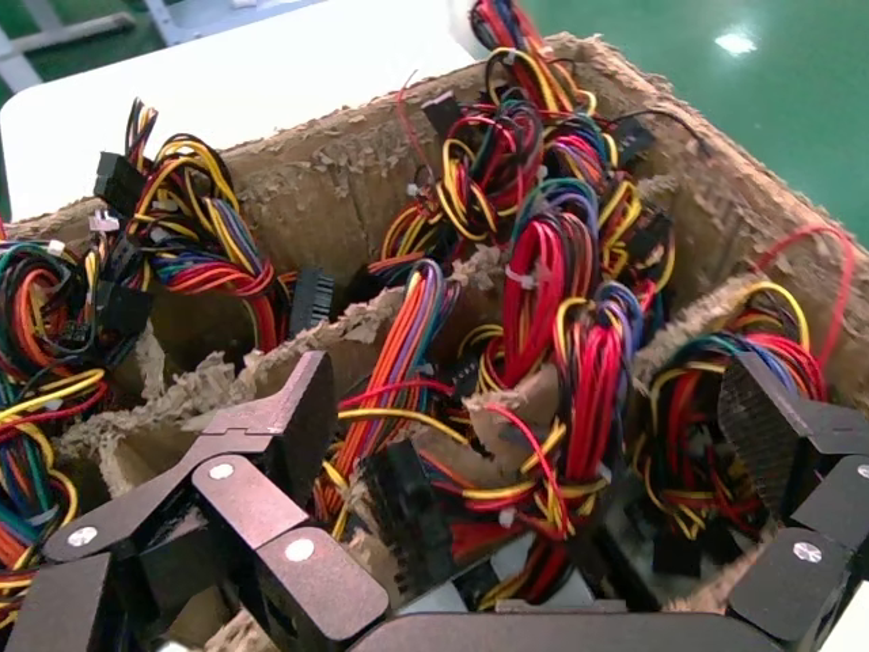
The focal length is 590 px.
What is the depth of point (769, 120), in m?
1.59
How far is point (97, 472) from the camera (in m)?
0.22
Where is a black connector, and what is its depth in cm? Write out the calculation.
Location: (406, 508)
Endpoints: (386, 447), (434, 586)
Apparent span = √((434 - 386)² + (586 - 447)²) = 147 px
True span ≈ 5.5 cm
Distance = focal length · true span / apparent span = 590 · 5.5 / 147 = 22.1 cm
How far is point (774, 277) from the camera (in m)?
0.25
